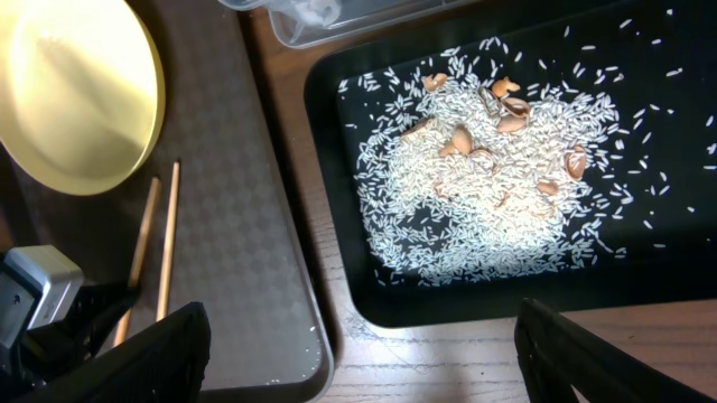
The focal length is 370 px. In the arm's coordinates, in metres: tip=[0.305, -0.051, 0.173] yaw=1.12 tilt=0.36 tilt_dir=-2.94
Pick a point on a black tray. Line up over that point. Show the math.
Black tray: pixel (666, 274)
Going straight down, the gripper lands at: (411, 212)
Gap right in the image: about 0.163 m
Gap up in the image: about -0.032 m
Image right, in the arm's axes = (cos(yaw), sin(yaw)) = (cos(1.12), sin(1.12)) = (0.436, 0.900)
Image up, in the arm's axes = (-sin(yaw), cos(yaw)) = (-0.900, 0.436)
Move = gap right * image right + gap up * image up = 0.163 * (0.436, 0.900) + (-0.032) * (-0.900, 0.436) = (0.100, 0.133) m
New position = tip + move = (0.305, -0.051) + (0.100, 0.133) = (0.405, 0.082) m
Distance to move = sqrt(0.100^2 + 0.133^2) = 0.166 m
Lined up before the move (within 0.02 m)? 0.166 >= 0.02, so no
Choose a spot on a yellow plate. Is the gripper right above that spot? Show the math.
Yellow plate: pixel (81, 66)
Going straight down, the gripper lands at: (411, 212)
Gap right in the image: about -0.289 m
Gap up in the image: about 0.117 m
Image right, in the arm's axes = (cos(yaw), sin(yaw)) = (cos(1.12), sin(1.12)) = (0.436, 0.900)
Image up, in the arm's axes = (-sin(yaw), cos(yaw)) = (-0.900, 0.436)
Move = gap right * image right + gap up * image up = -0.289 * (0.436, 0.900) + 0.117 * (-0.900, 0.436) = (-0.231, -0.209) m
New position = tip + move = (0.305, -0.051) + (-0.231, -0.209) = (0.074, -0.260) m
Distance to move = sqrt((-0.231)^2 + (-0.209)^2) = 0.312 m
Lined up (within 0.02 m)? 0.312 >= 0.02, so no
